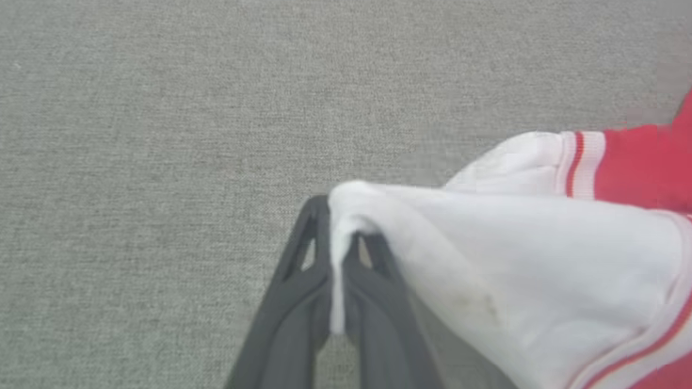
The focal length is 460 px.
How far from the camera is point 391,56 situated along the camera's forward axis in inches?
9.50

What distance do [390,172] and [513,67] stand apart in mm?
103

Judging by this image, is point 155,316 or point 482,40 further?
point 482,40

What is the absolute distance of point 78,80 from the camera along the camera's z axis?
0.721ft

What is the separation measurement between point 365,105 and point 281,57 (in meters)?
0.055

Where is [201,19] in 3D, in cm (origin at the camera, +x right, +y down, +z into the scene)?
(-8.2, -9.9, 25.5)

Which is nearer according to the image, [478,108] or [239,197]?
[239,197]

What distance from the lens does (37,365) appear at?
0.487 feet

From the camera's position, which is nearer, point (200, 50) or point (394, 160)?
point (394, 160)

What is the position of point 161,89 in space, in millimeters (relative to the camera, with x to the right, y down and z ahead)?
(-89, -51, 219)

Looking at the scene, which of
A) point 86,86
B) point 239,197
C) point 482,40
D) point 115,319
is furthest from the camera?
point 482,40

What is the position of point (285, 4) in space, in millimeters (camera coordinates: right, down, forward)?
(-36, -114, 269)

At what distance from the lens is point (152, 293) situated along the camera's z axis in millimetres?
162

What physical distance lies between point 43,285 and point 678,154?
0.842 ft

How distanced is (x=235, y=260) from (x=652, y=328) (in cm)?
13.2

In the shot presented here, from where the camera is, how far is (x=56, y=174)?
0.187 metres

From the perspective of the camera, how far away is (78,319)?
15.7 cm

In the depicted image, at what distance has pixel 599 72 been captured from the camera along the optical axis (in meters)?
0.243

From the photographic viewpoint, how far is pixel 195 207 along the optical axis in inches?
7.15

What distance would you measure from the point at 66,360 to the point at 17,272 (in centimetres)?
4.0

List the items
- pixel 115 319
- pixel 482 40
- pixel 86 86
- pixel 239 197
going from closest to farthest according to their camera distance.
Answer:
pixel 115 319, pixel 239 197, pixel 86 86, pixel 482 40

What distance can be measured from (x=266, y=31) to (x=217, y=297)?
153mm

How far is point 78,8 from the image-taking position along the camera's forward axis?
0.852ft
